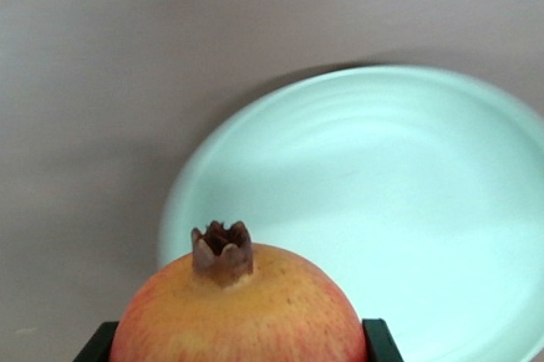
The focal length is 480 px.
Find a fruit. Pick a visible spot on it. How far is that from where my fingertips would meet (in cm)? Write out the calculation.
Where the fingertips would meet: at (243, 336), depth ≈ 16.4 cm
Fruit: at (238, 357), depth ≈ 10.9 cm
Ahead = object depth − fingertip depth = 10.9 − 16.4 = -5.5 cm
Right of the fingertips ≈ 0.2 cm
Down from the fingertips ≈ -1.5 cm
Straight-line distance = √(ahead² + right² + down²) = √((-5.5)² + 0.2² + (-1.5)²) = 5.7 cm
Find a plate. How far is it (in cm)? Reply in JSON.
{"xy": [431, 193], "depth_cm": 27.0}
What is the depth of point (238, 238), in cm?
13.3
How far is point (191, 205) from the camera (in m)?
0.27
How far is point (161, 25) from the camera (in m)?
0.25
